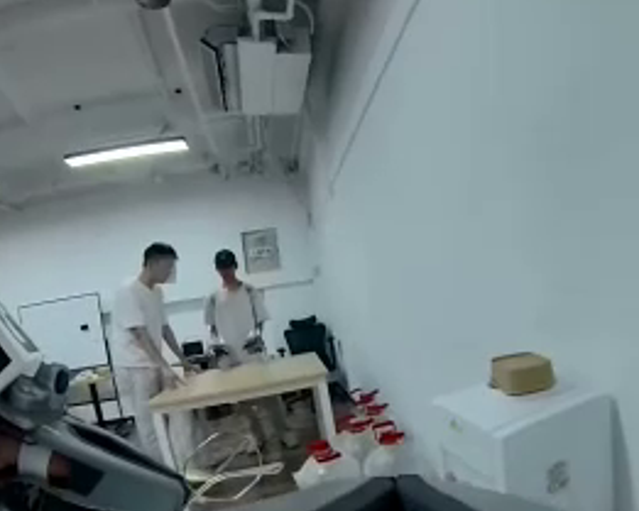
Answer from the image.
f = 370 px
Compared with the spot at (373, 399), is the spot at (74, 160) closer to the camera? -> No
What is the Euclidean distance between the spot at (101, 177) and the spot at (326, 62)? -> 3.27 m
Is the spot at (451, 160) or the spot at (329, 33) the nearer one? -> The spot at (451, 160)
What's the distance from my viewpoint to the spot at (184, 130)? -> 4.12 m
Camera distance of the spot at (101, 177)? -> 4.55 m
